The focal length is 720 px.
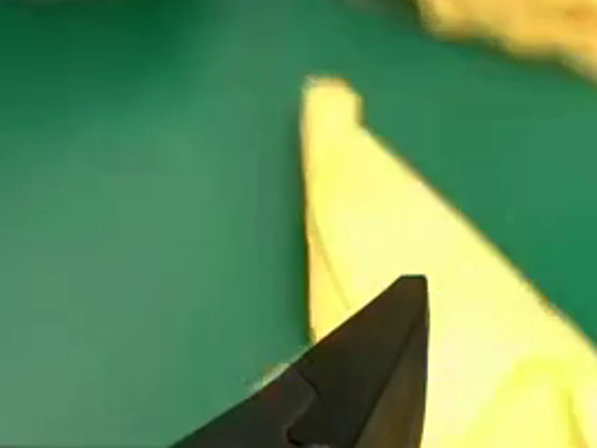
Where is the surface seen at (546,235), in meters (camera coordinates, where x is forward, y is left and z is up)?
(0.332, -0.119, -0.006)

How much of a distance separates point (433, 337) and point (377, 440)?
0.205 metres

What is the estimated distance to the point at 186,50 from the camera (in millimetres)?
328

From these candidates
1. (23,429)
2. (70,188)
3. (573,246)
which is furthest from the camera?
(573,246)

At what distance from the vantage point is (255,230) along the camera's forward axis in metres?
0.301

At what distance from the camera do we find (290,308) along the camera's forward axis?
29.1cm

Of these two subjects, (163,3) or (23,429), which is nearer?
(23,429)

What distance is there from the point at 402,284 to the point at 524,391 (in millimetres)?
184

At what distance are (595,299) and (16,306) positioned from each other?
24.1cm

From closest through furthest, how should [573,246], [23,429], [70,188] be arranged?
[23,429] < [70,188] < [573,246]

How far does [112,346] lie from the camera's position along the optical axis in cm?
27.1

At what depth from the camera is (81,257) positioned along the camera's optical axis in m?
0.281

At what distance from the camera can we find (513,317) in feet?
0.931

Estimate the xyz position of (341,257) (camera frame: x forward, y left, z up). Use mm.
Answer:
(276, -17, -13)

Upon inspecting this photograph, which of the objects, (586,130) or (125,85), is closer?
(125,85)

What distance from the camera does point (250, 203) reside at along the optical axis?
0.306m

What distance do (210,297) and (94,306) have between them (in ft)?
0.132

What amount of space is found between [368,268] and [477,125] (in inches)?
4.55

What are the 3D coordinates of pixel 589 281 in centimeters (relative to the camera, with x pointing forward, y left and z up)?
(32.7, -13.8, -2.8)

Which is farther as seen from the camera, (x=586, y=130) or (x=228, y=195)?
(x=586, y=130)

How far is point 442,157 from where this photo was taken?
13.27 inches

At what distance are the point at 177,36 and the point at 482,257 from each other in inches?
6.51

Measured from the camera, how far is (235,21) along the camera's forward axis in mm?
340
